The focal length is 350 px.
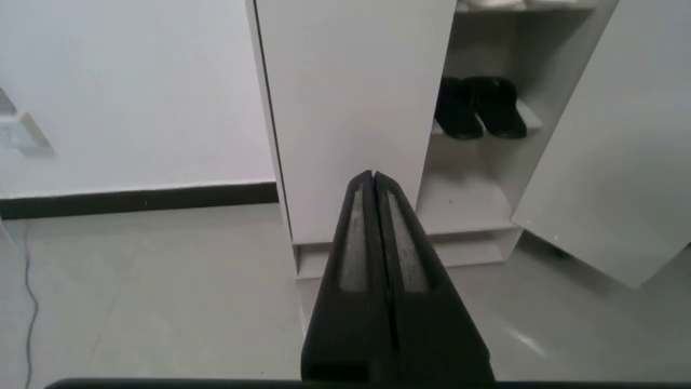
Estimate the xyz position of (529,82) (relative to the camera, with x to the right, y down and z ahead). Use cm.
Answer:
(38.3, -23.7, 72.2)

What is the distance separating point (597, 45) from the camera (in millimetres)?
524

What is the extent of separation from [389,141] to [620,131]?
0.37 meters

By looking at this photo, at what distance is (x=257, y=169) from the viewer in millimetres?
962

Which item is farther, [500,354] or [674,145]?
[500,354]

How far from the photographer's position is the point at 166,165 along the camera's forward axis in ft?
3.01

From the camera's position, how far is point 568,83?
0.61 metres

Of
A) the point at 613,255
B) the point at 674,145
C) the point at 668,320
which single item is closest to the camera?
the point at 674,145

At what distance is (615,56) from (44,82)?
1074mm

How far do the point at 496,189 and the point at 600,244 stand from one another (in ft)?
0.85

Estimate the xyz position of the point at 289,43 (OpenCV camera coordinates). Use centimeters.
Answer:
(-7.1, -20.2, 46.2)

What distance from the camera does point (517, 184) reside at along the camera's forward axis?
2.601 ft

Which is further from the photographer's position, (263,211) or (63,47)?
(263,211)

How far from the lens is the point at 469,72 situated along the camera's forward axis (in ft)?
2.70

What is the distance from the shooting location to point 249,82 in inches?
31.07

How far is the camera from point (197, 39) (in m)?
0.72

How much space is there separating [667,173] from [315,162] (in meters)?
0.56

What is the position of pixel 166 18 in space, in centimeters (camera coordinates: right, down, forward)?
(-35.0, -35.2, 68.9)

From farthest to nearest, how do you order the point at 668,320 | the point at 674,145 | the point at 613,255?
the point at 668,320 > the point at 613,255 > the point at 674,145

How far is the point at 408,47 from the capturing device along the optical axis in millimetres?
489

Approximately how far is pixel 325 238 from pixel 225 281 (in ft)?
1.02

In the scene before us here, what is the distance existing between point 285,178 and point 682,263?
3.511 ft
